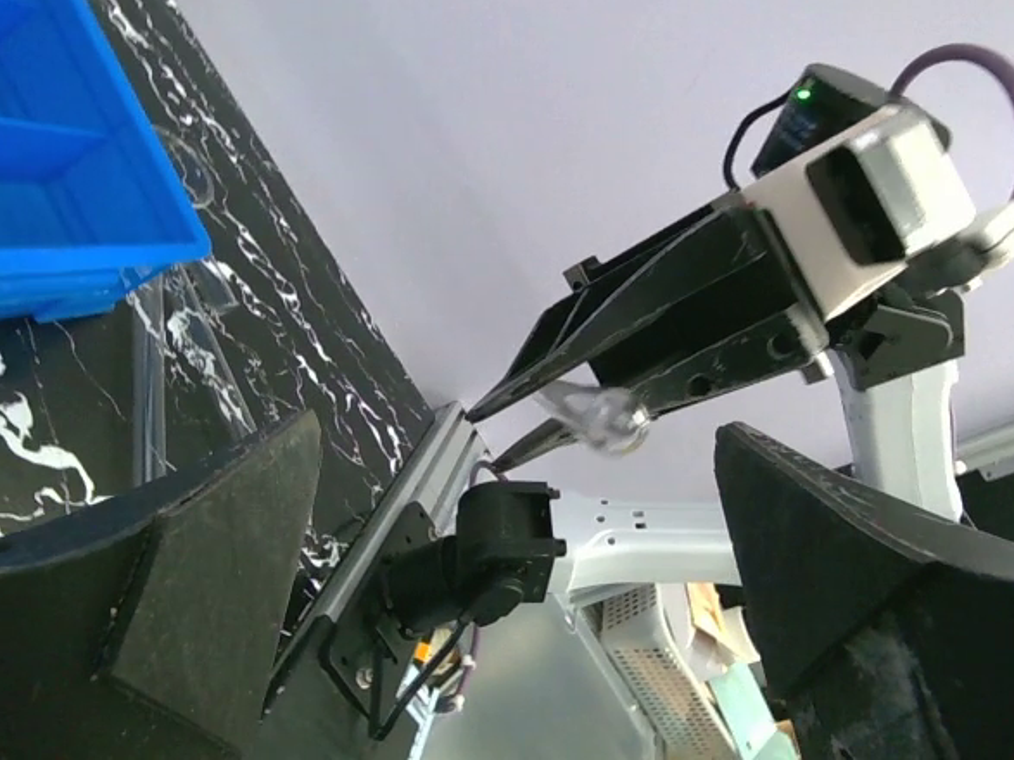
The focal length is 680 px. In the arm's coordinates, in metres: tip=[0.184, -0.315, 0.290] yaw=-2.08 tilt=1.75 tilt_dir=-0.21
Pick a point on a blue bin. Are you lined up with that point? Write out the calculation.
Blue bin: pixel (82, 206)
Where the gripper would land if lowered straight down: left of the picture
Offset right in the picture ≈ -0.112 m, after correcting for the viewing angle (in raw pixels, the point is right of the landing spot)
Offset up in the picture ≈ 0.272 m
Picture right, in the arm's axes = (cos(yaw), sin(yaw)) = (cos(-2.08), sin(-2.08)) = (-0.487, -0.873)
Picture up, in the arm's axes = (-sin(yaw), cos(yaw)) = (0.873, -0.487)
Move = offset right × picture right + offset up × picture up = -0.112 × (-0.487, -0.873) + 0.272 × (0.873, -0.487) = (0.292, -0.035) m
Target = tip + move = (0.184, -0.315) + (0.292, -0.035) = (0.476, -0.350) m
Distance to move = √(0.292² + (-0.035)²) = 0.294 m
Lined up (within 0.02 m)? 0.294 ≥ 0.02, so no
